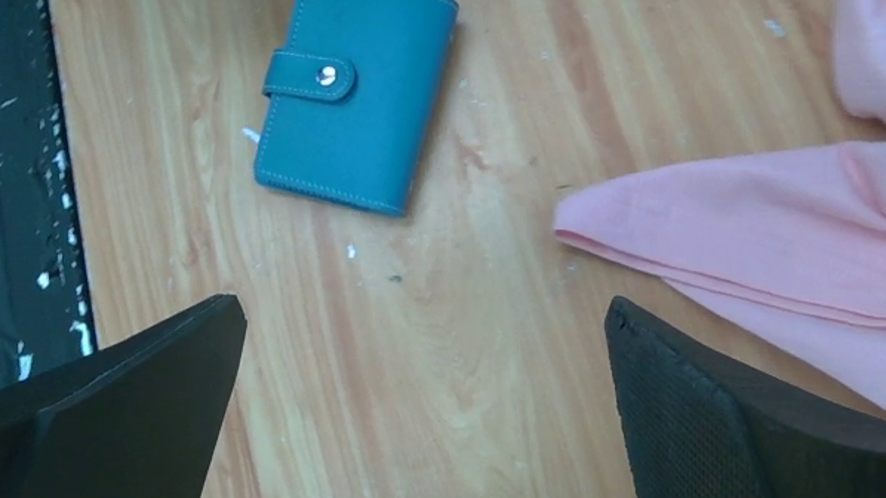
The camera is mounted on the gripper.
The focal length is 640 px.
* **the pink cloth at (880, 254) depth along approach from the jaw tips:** 7.6 cm
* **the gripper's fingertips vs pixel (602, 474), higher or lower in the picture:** Higher
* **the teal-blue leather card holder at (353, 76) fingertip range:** 16.5 cm
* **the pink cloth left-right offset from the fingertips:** Right: 18.3 cm
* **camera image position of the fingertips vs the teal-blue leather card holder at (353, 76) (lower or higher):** Lower
